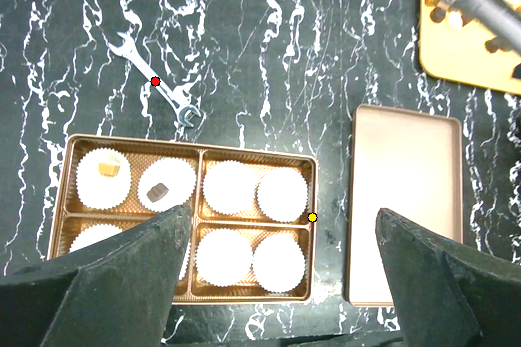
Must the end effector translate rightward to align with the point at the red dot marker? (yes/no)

No.

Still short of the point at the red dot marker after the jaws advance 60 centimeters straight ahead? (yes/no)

No.

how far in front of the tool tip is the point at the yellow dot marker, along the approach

15.0 centimeters.

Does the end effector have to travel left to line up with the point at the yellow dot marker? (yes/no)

No.

